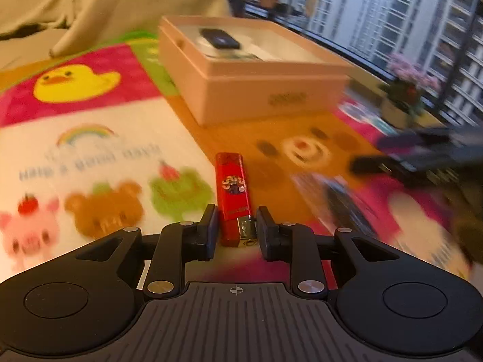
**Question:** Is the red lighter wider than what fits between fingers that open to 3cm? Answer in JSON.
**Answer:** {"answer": false}

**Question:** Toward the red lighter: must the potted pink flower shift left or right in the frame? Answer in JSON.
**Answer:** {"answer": "left"}

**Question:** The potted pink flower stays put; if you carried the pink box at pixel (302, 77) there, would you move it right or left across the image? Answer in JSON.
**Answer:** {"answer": "right"}

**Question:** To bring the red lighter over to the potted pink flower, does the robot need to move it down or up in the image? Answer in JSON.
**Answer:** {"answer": "up"}

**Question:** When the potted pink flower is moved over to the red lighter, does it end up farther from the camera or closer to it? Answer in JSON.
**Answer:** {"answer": "closer"}

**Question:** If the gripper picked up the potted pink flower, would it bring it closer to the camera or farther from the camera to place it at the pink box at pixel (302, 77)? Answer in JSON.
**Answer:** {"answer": "closer"}

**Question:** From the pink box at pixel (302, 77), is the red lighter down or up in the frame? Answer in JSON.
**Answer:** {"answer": "down"}

